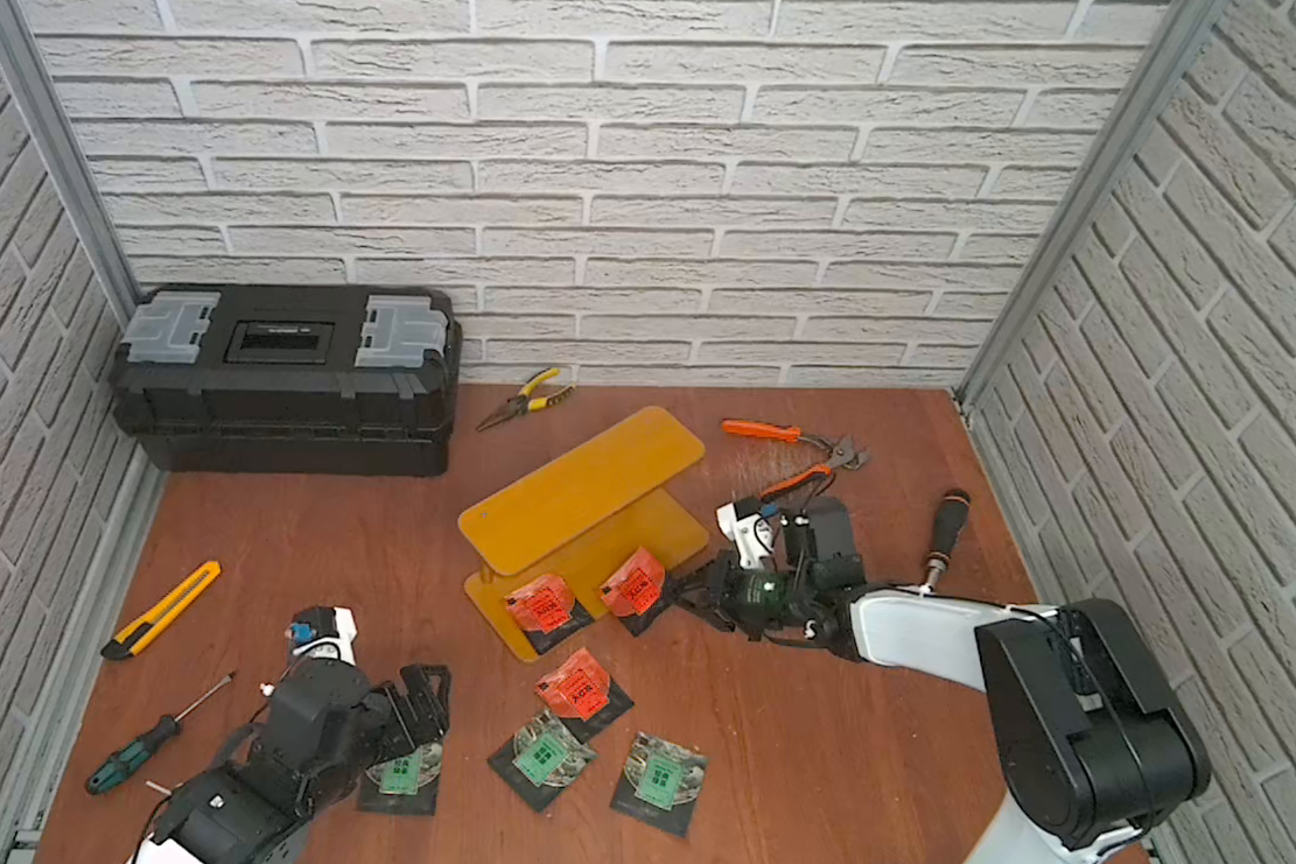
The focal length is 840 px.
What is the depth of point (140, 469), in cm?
118.7
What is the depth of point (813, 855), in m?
0.833
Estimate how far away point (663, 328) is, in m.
1.194
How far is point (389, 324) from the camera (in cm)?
105.3
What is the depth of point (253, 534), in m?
1.070
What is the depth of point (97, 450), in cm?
108.5
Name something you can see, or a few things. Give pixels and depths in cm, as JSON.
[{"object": "red tea bag large", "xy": [543, 608], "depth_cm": 98.8}, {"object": "red tea bag", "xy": [579, 693], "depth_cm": 93.3}, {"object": "orange black pliers", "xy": [843, 454], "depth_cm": 114.8}, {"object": "yellow black pliers", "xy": [525, 401], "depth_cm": 120.4}, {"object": "green handled screwdriver", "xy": [126, 756], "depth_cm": 86.5}, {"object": "black plastic toolbox", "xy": [208, 381], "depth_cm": 100.0}]
